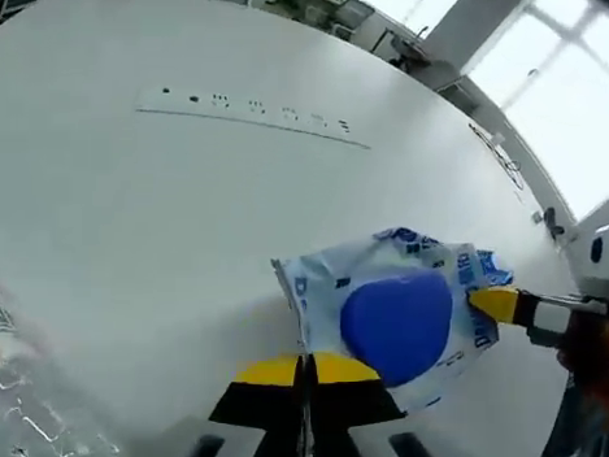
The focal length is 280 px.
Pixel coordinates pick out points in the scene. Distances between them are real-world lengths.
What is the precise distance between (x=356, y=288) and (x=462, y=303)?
0.13m

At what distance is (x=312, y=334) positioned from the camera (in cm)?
12.7

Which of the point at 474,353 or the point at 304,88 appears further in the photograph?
the point at 304,88

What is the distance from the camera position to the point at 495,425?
19.0 cm

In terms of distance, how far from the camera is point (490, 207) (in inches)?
19.96

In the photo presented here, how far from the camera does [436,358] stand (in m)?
0.16

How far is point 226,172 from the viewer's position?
0.21m

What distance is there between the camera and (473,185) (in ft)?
1.70

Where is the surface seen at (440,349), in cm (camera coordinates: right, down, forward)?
(9.9, 8.8, 16.7)

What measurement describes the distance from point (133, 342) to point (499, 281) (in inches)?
14.98

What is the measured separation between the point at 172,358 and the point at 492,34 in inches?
116.71

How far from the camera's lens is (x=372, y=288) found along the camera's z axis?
15.8cm

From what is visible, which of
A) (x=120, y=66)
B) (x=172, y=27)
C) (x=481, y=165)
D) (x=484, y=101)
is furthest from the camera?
(x=484, y=101)

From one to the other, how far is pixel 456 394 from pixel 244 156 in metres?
0.29

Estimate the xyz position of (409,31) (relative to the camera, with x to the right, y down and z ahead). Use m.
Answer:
(1.231, -2.325, 2.435)

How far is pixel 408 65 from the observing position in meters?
2.29

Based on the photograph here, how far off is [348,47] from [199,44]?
57.8 centimetres

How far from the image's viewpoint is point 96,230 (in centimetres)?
13.6

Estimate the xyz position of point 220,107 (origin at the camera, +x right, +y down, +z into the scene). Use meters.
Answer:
(-0.087, -0.126, 0.254)

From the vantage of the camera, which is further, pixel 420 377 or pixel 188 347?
pixel 420 377

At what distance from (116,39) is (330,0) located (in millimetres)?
3072

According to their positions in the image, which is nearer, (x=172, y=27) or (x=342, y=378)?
(x=342, y=378)

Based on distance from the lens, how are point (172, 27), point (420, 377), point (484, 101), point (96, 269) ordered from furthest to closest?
point (484, 101), point (172, 27), point (420, 377), point (96, 269)
